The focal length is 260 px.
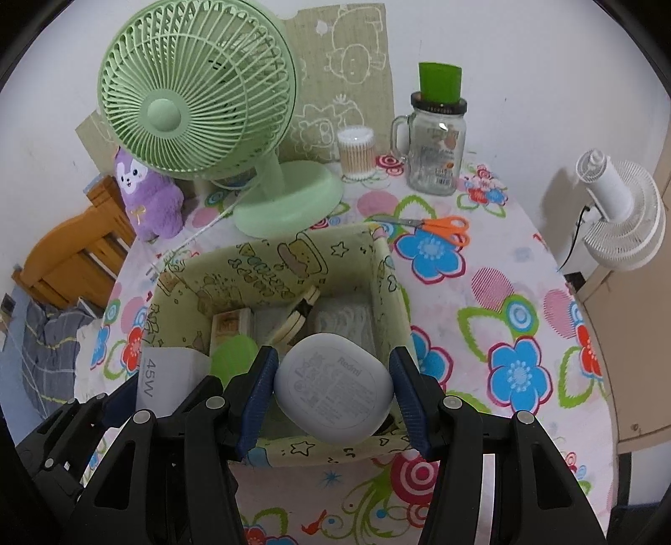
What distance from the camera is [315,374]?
10.2cm

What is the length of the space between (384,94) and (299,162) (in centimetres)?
18.5

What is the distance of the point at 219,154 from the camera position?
198mm

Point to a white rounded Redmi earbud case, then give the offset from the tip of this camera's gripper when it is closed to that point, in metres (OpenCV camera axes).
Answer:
(334, 387), offset (-0.001, 0.004, -0.030)

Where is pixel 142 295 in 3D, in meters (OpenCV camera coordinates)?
(-0.301, 0.013, 0.327)

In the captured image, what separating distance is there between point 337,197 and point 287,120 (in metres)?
0.17

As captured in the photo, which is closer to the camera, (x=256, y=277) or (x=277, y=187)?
(x=256, y=277)

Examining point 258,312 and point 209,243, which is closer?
point 258,312

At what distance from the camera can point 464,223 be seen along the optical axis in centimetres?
29.9

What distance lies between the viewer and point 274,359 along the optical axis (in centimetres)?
11.0

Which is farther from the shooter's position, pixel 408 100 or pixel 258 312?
pixel 408 100

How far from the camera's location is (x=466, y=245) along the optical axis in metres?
0.28

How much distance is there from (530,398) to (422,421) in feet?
0.66

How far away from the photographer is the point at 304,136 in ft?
1.27

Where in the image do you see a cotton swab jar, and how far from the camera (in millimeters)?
(355, 152), 339 millimeters

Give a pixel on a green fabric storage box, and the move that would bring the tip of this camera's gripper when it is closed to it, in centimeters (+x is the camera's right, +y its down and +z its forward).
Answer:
[273,260], offset (-5.0, -5.8, 7.6)

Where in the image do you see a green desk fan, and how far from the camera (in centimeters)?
[196,105], 14.2 centimeters

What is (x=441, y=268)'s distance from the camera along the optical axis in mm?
268

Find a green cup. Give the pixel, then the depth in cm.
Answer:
[440,84], 20.4 cm

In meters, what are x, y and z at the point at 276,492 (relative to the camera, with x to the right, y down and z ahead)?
(-0.050, 0.181, 0.170)

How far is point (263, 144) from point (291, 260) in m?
0.12

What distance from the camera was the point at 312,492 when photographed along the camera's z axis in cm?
16.8

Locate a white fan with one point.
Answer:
(620, 218)
